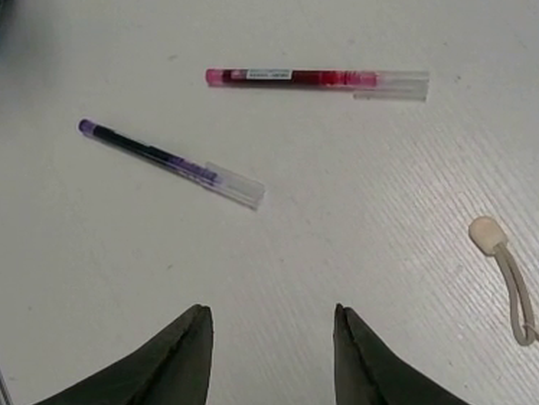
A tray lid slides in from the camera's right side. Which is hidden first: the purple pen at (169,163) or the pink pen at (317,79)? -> the pink pen
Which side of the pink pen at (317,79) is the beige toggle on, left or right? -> right
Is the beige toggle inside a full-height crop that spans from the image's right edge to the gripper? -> yes
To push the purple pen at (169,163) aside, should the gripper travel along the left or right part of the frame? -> left
